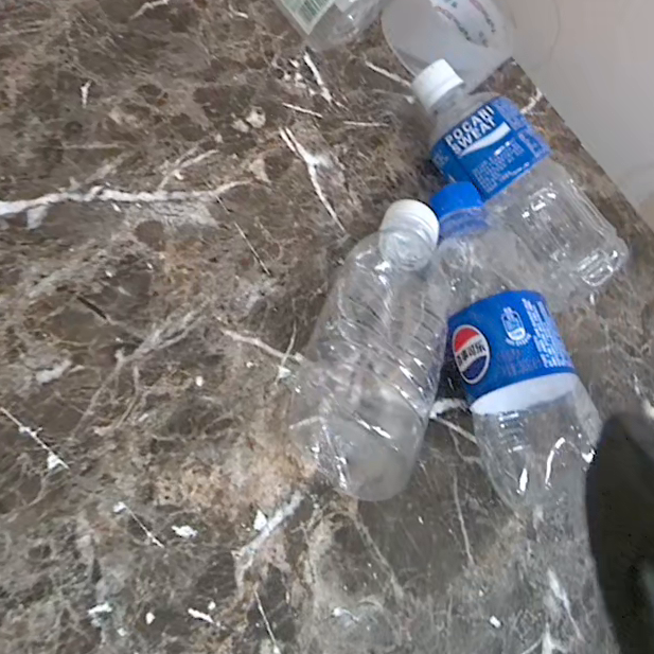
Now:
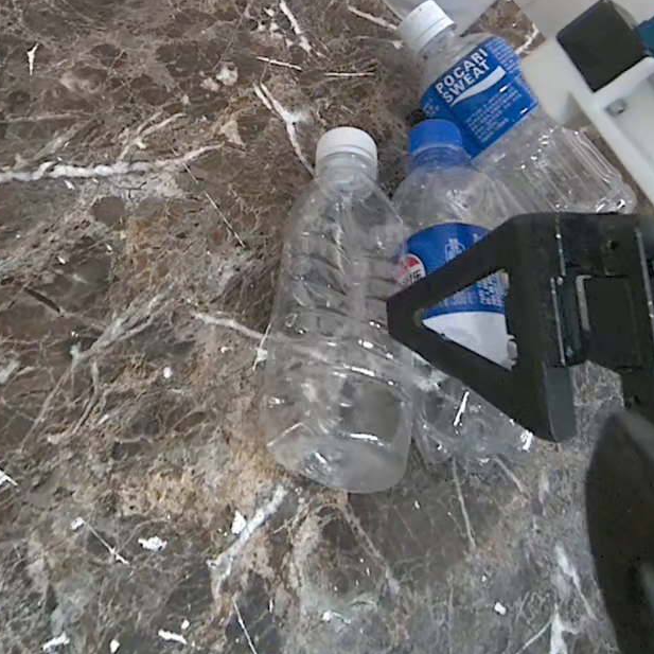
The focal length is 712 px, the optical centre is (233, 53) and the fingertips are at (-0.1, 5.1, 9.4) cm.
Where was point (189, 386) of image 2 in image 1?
[218, 394]
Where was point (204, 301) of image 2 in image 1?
[232, 320]
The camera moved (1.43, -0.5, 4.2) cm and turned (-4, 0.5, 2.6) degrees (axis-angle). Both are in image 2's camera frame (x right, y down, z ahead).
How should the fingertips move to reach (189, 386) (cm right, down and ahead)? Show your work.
Same point in image 1: (218, 394)
Lens distortion: small
Corrected for the turn = (218, 394) rotated by (4, -0.5, -2.6) degrees = (226, 335)
Shift in y = 335 - 386 = -51 px
Pixels from centre = 335 - 53 = 282 px
Depth = (focal length · move down - pixels from centre · move ahead) / shift = (712 · (-0.5) - 282 · 4.2) / (-51) = (-356 - 1184.4) / (-51) = -1540.4 / (-51) = 30.2 cm
Right of the camera ≈ -1.9 cm
Down from the camera ≈ 13.2 cm
From the fingertips = (right, down, depth) - fingertips = (-1.9, 13.2, 30.2) - (-0.1, 5.1, 9.4) = (-1.8, 8.1, 20.8) cm
Is that point where the fingertips would close? no
